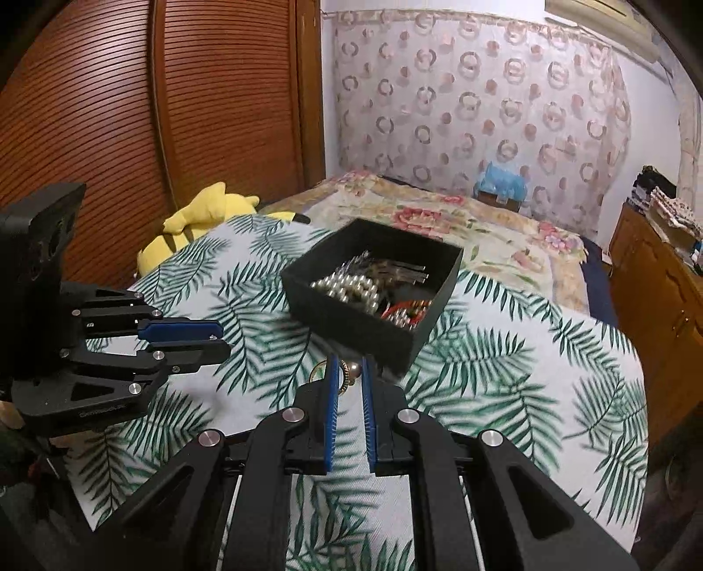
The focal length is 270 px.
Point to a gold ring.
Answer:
(345, 381)

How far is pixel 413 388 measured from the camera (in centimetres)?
20.3

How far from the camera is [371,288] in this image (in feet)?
0.773

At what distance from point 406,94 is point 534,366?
2.077 m

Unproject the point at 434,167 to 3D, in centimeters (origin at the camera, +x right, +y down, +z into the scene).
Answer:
(64.3, -98.3, 182.1)

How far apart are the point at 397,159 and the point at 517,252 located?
1.417m

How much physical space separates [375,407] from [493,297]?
24.9 centimetres

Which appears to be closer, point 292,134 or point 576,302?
point 576,302

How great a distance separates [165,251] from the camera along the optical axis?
577 mm

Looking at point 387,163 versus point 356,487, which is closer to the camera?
point 356,487

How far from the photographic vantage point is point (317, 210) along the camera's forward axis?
3.490 ft

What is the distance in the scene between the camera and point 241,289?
0.998 ft

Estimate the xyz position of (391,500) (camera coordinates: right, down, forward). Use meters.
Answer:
(0.027, 0.132, 0.138)

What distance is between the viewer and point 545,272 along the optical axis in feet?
2.605

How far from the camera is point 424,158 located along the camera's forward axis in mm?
1820

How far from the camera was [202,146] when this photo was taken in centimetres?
78.8

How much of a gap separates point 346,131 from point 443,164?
2.831 ft

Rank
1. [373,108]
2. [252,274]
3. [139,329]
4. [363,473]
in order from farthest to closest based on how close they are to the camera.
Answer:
[373,108] > [252,274] > [363,473] > [139,329]
